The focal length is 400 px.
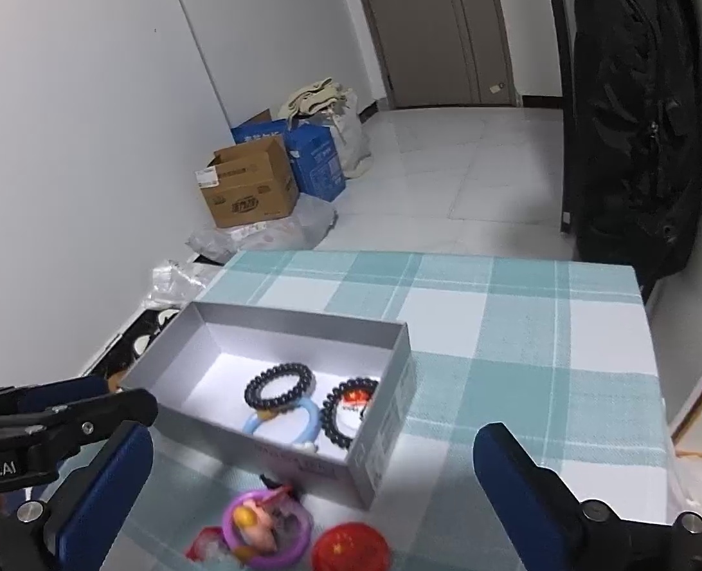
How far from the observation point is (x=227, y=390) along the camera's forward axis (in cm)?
30.2

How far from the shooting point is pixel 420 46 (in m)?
2.127

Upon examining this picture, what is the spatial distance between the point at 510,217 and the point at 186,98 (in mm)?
1129

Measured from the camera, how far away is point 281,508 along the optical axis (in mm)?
189

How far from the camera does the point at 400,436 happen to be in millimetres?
239

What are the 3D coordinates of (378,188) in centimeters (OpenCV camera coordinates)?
(11.4, -38.3, 153.5)

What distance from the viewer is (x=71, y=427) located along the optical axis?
0.114 metres

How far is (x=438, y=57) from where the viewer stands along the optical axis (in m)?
2.137

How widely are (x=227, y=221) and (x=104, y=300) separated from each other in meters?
0.468

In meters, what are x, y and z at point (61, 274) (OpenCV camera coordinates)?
(-0.758, -0.042, 0.843)

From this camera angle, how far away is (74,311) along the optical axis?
888 millimetres

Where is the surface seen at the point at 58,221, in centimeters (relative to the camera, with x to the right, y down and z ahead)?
(-75.4, -18.2, 82.1)

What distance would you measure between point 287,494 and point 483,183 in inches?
55.65

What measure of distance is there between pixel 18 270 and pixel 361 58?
7.442 ft

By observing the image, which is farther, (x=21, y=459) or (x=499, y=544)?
(x=499, y=544)

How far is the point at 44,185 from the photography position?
76.8cm

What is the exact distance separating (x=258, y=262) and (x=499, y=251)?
816 millimetres

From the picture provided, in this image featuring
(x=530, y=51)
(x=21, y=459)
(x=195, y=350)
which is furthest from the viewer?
(x=530, y=51)

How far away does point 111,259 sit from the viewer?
0.984 meters

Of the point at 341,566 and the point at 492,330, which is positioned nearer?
the point at 341,566

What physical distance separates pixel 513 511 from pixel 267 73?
5.751 ft

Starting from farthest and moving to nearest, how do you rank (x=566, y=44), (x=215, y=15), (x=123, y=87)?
(x=215, y=15), (x=123, y=87), (x=566, y=44)

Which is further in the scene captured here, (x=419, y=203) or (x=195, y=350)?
(x=419, y=203)
